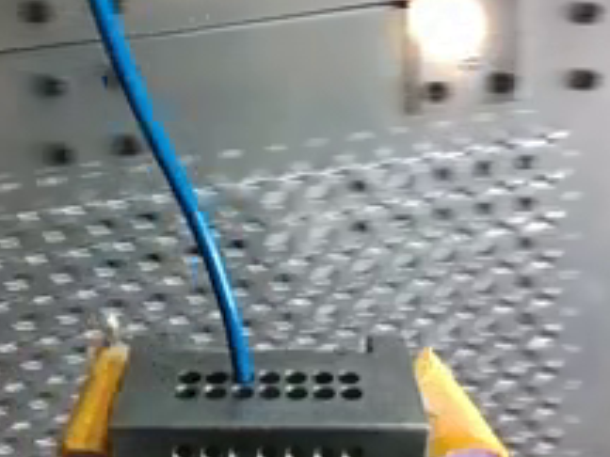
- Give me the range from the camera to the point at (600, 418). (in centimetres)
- It's 45.3 centimetres away.
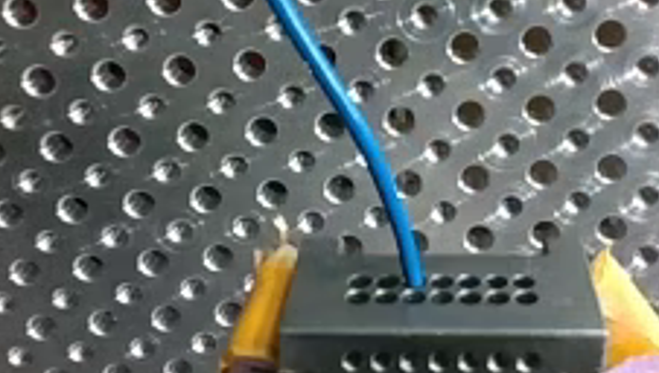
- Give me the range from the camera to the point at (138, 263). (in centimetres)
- It's 28.0 centimetres away.
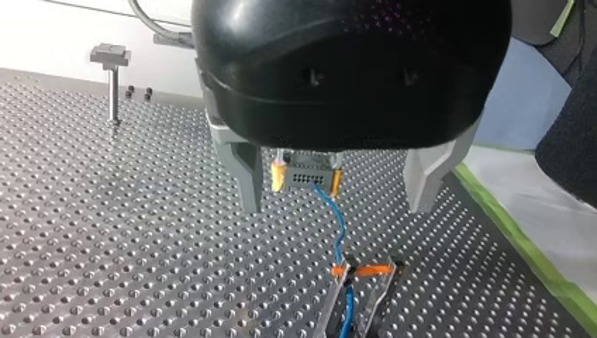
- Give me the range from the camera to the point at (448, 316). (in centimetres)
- It's 42.4 centimetres away.
